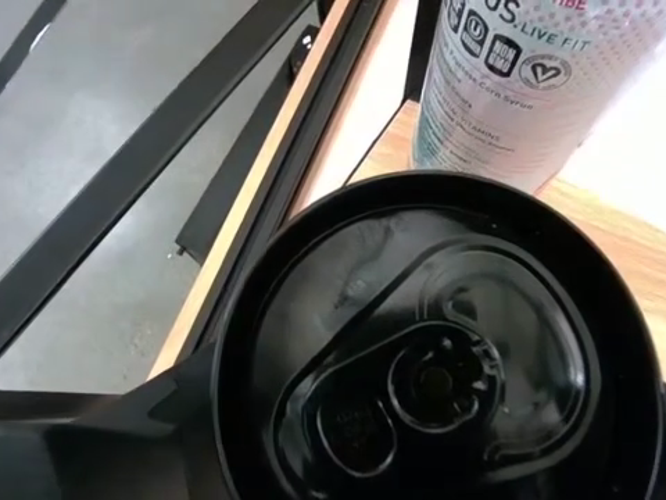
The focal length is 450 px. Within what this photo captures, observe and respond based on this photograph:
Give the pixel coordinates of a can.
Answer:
(436, 368)

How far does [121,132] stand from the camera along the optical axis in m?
1.275

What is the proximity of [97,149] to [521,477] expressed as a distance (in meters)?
1.411

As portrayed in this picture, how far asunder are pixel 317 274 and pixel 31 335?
1.263 m

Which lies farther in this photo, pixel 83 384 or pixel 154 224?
pixel 154 224

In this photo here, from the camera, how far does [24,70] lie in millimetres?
1352

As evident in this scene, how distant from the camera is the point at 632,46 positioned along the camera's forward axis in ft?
0.305

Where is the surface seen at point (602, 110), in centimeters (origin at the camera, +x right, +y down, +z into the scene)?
(7.1, -3.7, 11.7)

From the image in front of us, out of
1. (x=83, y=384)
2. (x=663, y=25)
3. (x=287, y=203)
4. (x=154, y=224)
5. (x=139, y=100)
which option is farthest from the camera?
(x=139, y=100)

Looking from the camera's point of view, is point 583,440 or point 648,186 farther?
point 648,186

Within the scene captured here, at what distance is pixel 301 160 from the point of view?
282 millimetres

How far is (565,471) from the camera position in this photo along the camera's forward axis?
69 millimetres

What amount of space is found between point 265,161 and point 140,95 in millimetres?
1221

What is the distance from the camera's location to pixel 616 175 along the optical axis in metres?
0.286

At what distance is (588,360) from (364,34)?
301mm

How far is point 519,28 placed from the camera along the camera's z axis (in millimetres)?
96

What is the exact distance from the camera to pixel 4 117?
129.8 centimetres

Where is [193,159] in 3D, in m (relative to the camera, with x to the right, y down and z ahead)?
(-0.382, -0.249, 1.234)
